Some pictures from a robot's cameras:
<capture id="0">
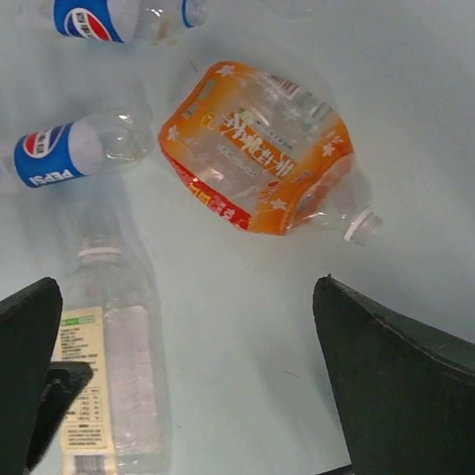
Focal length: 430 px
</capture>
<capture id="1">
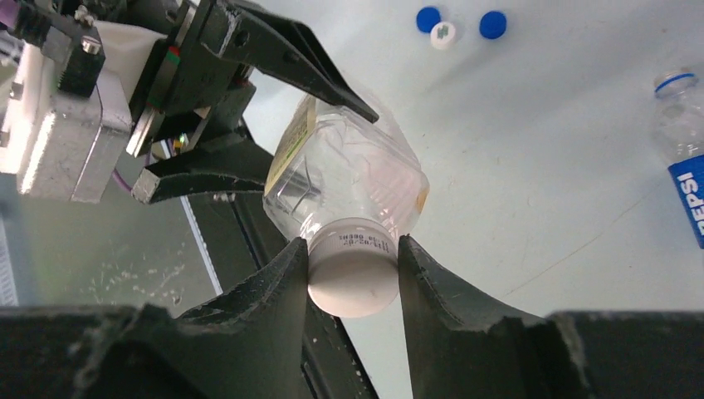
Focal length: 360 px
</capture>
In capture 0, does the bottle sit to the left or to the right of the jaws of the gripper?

Left.

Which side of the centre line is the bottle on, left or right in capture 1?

Right.

